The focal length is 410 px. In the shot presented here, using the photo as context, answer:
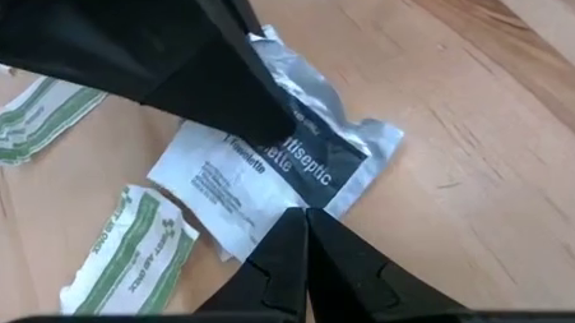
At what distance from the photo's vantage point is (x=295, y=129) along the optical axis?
11.5 cm

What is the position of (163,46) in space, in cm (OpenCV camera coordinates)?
(-2.9, -2.7, 9.3)

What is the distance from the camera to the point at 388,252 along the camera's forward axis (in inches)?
4.00

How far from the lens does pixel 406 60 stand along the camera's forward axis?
110 mm

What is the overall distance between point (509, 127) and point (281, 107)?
2.16 inches

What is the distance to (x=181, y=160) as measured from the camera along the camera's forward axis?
0.126 meters

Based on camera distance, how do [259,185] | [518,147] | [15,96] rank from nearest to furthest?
[518,147] < [259,185] < [15,96]

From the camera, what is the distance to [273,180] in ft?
0.379

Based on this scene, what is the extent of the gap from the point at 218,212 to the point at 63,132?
0.261 feet

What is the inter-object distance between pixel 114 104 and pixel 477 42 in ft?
0.390

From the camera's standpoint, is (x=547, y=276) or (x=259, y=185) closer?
(x=547, y=276)

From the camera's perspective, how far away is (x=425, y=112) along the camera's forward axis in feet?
0.345

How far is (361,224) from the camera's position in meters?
0.106

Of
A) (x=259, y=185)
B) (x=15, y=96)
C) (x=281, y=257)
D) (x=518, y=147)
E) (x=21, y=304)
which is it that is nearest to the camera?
(x=281, y=257)

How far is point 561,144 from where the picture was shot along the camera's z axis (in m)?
0.093

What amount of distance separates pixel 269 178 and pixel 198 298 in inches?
1.57

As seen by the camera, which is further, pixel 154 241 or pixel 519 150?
pixel 154 241

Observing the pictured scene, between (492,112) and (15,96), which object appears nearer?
(492,112)

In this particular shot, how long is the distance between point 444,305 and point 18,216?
158 millimetres

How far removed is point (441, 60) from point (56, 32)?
0.092 m

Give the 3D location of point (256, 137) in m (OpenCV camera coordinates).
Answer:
(-0.009, -0.007, 0.115)

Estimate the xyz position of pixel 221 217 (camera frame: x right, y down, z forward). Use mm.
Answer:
(-19, 16, 119)

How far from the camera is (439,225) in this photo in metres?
0.097
